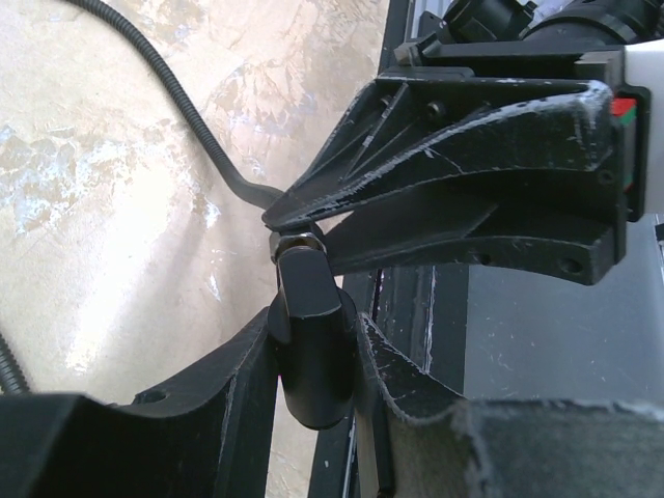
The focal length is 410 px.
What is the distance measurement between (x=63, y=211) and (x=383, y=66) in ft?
1.350

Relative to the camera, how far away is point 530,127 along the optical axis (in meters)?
0.112

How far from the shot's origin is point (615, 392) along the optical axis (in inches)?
20.17

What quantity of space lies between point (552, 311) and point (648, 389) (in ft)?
0.615

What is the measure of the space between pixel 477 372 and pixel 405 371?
381 mm

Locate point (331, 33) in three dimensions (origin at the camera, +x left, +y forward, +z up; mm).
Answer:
(9, 513, 279)

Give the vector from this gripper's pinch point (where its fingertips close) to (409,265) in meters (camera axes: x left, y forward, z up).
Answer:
(-0.038, 0.020, 0.019)

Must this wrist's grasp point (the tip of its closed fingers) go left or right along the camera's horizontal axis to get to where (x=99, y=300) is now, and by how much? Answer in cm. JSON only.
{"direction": "left", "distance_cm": 17.7}

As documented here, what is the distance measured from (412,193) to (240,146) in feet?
0.887

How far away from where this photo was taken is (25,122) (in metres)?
0.327

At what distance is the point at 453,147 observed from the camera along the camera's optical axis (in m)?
0.128

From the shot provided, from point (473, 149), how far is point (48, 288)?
31.7 centimetres

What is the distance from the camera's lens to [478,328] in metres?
0.451

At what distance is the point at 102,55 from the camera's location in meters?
0.373

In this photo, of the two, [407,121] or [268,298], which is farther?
[268,298]

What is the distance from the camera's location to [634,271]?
0.615 m

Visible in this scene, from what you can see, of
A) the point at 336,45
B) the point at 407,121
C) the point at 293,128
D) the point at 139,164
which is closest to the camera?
the point at 407,121

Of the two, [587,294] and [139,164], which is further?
[587,294]

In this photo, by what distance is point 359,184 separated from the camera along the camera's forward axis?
14.7 cm

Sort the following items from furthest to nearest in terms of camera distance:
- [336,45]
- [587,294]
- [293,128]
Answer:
[587,294], [336,45], [293,128]

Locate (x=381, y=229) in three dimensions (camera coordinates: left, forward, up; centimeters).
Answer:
(-1.8, 17.4, 1.0)

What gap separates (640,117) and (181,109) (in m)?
0.375

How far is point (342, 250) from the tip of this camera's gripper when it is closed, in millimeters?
38

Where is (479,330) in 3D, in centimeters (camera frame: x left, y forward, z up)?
(-15.8, 45.1, -8.7)

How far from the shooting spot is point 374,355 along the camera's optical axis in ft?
0.325

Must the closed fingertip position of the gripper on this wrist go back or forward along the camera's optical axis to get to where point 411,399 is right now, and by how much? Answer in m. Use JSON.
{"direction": "back", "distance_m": 0.076}
